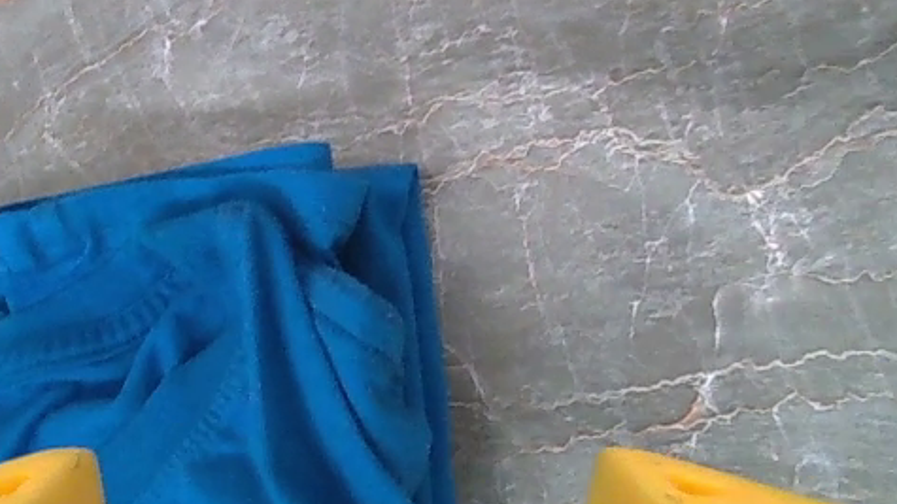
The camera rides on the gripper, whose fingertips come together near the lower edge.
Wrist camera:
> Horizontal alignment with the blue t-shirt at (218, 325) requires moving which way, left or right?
Left.
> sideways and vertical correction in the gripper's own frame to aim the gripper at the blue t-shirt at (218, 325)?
Left 3cm, down 3cm.
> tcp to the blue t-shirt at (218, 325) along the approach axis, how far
8cm.
